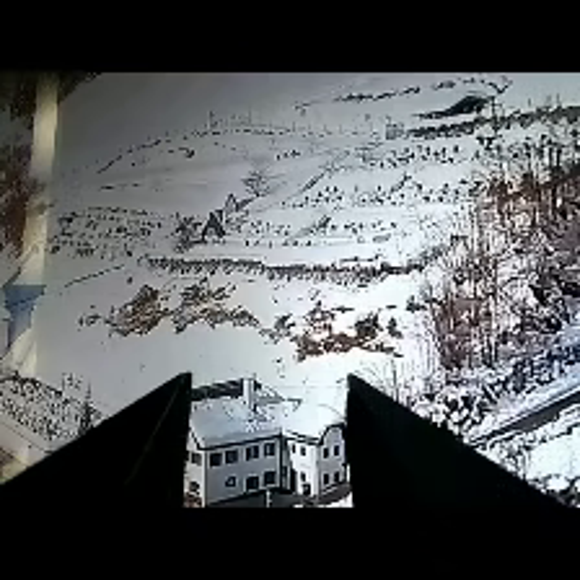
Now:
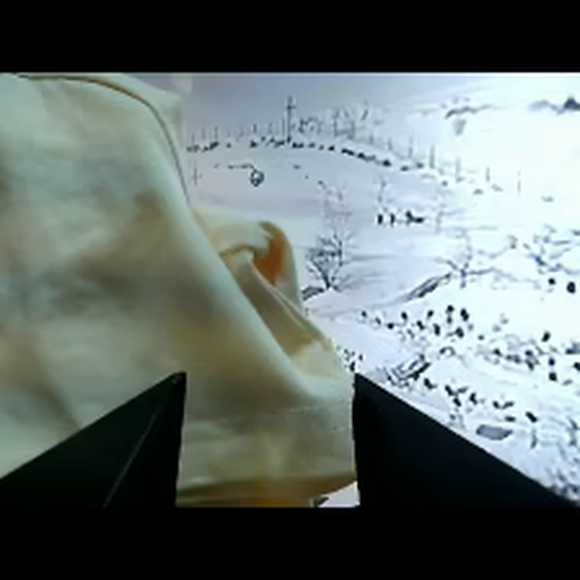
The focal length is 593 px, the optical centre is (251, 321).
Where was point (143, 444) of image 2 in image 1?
on the gripper
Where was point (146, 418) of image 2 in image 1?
on the gripper
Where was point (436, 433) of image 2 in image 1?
on the gripper
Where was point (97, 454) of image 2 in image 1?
on the gripper
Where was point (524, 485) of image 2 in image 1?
on the gripper
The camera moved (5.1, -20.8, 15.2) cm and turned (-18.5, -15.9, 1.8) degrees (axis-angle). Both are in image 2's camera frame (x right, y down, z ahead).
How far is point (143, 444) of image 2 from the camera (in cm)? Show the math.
In image 1: it moves with the camera, so can't triangulate
Depth ≈ 12.6 cm
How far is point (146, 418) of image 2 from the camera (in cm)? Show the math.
In image 1: it moves with the camera, so can't triangulate
Depth ≈ 13.4 cm
